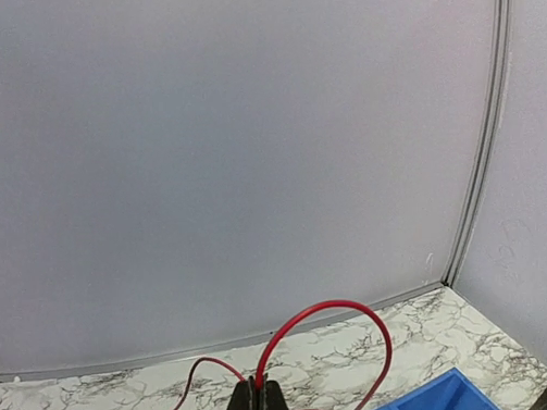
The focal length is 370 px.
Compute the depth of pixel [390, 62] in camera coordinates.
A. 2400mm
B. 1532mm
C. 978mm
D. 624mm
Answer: D. 624mm
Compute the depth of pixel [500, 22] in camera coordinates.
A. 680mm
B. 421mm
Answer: A. 680mm
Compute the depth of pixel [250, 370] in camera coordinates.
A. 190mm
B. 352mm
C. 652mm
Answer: C. 652mm
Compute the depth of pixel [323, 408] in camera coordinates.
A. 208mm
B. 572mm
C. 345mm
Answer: B. 572mm
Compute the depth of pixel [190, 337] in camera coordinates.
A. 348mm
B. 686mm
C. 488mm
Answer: B. 686mm
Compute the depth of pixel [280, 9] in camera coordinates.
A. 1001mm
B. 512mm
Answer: B. 512mm
